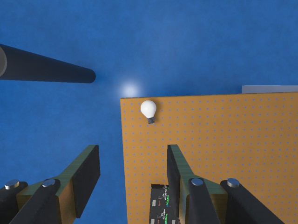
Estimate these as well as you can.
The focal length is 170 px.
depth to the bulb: 40 centimeters
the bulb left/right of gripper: right
